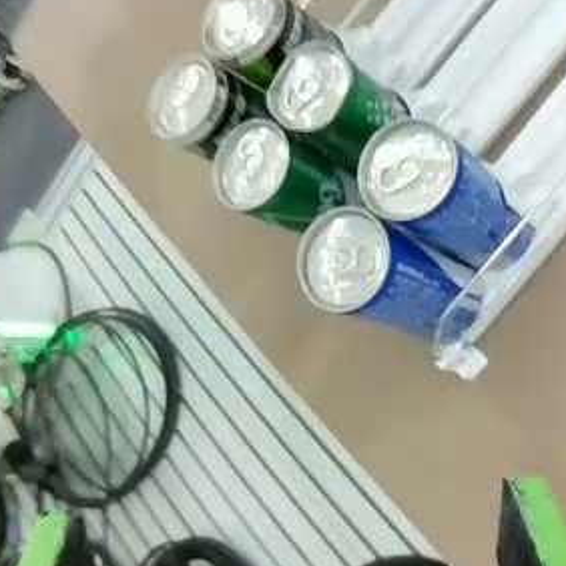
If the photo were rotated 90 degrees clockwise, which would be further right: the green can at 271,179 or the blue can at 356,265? the green can
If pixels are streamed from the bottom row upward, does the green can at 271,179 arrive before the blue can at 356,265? no
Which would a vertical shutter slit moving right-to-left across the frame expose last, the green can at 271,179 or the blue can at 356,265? the green can
